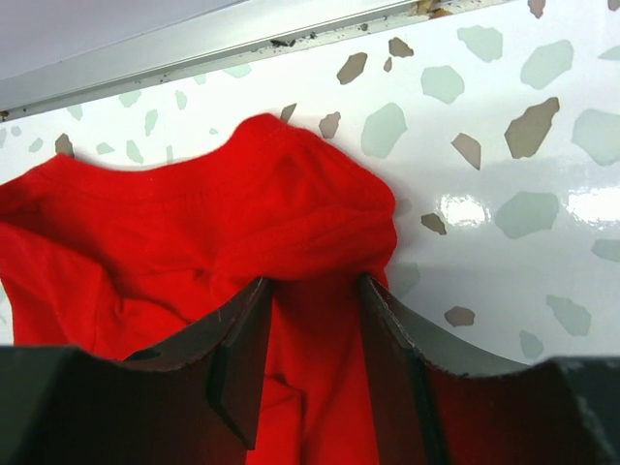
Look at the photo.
The distance between the lens and point 388,17 is 14.0 cm.
Comparing point 204,31 with point 87,107, the nearer to the camera is point 204,31.
In this image, the depth of point 130,231 is roughly 19.2 cm.
Of point 76,202 and point 286,228, the more remote from the camera is point 76,202.
Point 53,39 is at a depth of 20.8 cm.
The straight-line distance between point 130,231 and point 286,228 is 9.3 cm.
